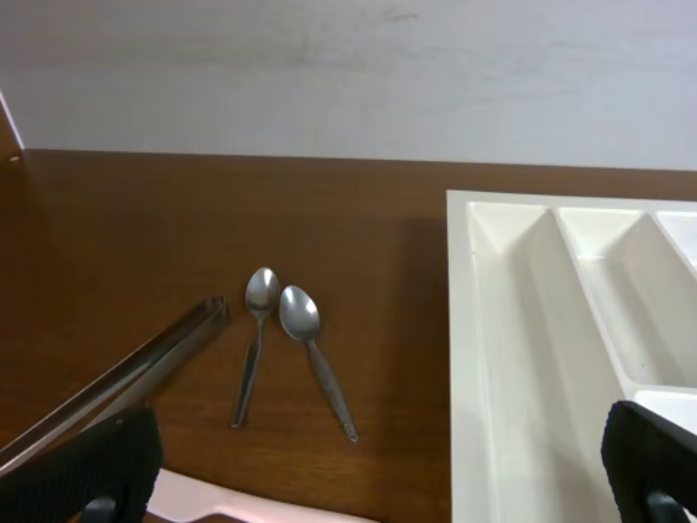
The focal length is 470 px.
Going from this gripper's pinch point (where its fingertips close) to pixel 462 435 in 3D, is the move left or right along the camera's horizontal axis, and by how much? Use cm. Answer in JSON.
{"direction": "right", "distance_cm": 4.8}

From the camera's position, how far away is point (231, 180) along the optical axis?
58.7 centimetres

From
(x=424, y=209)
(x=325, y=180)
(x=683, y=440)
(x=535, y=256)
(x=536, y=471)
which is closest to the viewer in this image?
(x=683, y=440)

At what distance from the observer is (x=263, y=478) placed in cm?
26.4

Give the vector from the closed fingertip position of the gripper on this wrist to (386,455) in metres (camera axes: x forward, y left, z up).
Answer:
(0.176, -0.016, -0.078)

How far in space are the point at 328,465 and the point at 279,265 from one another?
0.207 metres

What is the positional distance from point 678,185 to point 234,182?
53.3 cm

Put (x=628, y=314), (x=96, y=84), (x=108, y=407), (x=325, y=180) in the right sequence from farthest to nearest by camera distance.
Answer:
(x=96, y=84) → (x=325, y=180) → (x=628, y=314) → (x=108, y=407)

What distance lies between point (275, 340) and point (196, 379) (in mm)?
59

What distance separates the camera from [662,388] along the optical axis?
0.240 m

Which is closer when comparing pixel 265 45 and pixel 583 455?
pixel 583 455

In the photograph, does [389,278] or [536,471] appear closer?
[536,471]

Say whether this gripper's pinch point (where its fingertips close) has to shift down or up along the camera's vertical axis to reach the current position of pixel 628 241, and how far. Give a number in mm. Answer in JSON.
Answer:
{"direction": "up", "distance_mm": 52}

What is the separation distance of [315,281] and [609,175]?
0.400 m

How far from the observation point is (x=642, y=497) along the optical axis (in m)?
0.079

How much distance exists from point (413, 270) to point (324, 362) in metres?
0.129

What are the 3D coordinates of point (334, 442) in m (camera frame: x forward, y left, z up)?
(0.280, 0.008, -0.107)

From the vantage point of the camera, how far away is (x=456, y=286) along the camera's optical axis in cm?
31.7

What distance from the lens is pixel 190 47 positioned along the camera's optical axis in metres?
0.594

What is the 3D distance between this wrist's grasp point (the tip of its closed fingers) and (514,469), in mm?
206

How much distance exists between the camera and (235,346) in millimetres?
352

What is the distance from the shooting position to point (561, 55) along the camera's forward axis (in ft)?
1.722

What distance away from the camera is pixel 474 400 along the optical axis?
23.9 cm

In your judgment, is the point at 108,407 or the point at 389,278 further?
the point at 389,278

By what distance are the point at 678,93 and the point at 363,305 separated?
18.33 inches

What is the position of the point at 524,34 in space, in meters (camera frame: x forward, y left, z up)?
(0.520, -0.201, 0.259)

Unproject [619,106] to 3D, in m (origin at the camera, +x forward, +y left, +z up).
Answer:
(0.541, -0.327, 0.187)
